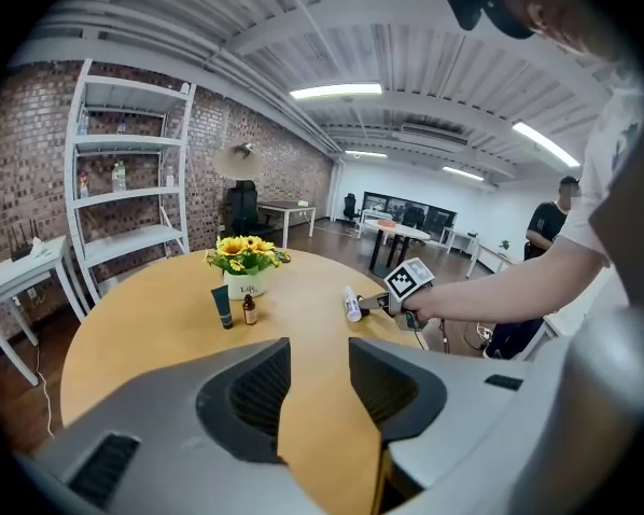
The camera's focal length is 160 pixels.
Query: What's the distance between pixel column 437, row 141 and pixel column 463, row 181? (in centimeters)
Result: 287.0 cm.
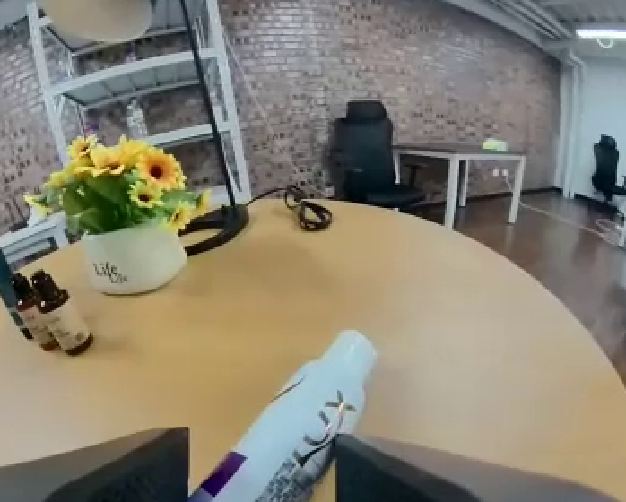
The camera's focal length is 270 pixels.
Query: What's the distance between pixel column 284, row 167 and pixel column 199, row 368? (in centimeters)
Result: 233.6 cm.
